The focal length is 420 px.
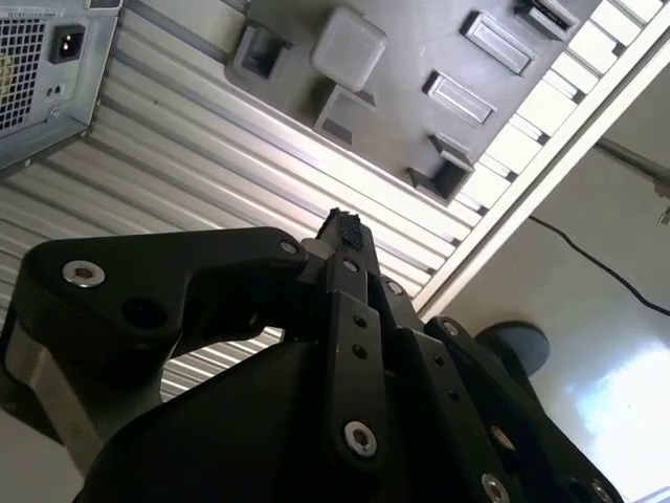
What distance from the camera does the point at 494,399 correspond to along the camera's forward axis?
0.313 feet

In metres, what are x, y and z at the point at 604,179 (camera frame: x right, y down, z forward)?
(0.809, -0.212, 1.225)

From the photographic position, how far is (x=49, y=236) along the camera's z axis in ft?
1.318

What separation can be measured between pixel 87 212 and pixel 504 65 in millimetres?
385

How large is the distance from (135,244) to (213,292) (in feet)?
0.063

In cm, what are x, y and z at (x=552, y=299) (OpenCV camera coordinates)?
(78.0, 17.3, 147.0)

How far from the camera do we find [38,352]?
68 mm

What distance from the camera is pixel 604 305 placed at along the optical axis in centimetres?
149.1

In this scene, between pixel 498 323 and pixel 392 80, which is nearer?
pixel 392 80

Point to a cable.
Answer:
(609, 271)

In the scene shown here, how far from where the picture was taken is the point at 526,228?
1.315m

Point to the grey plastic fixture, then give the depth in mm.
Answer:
(408, 83), 322 mm

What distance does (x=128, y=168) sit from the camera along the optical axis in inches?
14.42

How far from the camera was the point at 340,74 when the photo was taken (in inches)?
7.53

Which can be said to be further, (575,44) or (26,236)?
(26,236)

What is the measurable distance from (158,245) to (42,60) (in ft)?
0.869

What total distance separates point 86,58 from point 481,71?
0.298 m

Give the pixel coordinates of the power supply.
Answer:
(43, 62)

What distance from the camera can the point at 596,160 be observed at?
119.5 cm

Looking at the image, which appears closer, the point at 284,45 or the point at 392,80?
the point at 284,45
